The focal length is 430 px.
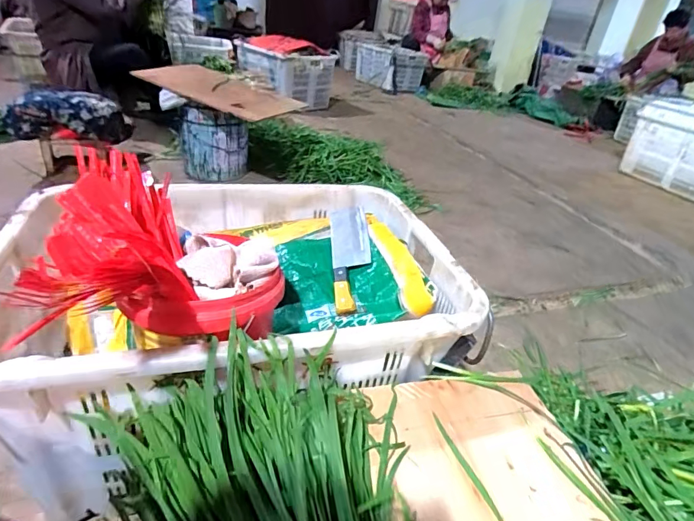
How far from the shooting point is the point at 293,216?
35.06 inches

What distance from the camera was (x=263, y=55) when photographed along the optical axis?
7.715 feet

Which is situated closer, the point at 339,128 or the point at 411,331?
the point at 411,331

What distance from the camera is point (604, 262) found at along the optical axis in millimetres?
1448

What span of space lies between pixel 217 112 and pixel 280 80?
101.5 centimetres

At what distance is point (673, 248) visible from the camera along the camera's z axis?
1.60 metres

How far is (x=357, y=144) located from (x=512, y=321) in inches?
38.49

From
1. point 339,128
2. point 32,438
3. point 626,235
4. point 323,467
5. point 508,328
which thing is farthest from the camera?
point 339,128

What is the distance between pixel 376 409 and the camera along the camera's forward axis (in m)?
0.55

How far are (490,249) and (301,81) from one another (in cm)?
153.7

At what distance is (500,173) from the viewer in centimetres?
200.1

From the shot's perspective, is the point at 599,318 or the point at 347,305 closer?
the point at 347,305

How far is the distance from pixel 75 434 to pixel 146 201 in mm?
290

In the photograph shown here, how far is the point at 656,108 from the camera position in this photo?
2.01 metres

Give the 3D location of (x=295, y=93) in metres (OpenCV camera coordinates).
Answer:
(-0.291, -0.951, 2.455)

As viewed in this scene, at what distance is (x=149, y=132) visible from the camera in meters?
1.89

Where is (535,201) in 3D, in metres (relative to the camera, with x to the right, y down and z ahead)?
(0.786, -0.245, 1.794)

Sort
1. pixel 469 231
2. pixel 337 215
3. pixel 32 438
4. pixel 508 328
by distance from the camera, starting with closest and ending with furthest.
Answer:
pixel 32 438
pixel 337 215
pixel 508 328
pixel 469 231

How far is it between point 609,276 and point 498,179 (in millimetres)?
726

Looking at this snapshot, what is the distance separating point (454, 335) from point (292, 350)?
0.21 m

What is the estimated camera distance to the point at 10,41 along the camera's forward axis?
6.161 ft

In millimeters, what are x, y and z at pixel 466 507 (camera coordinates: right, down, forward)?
(128, 263, 461)
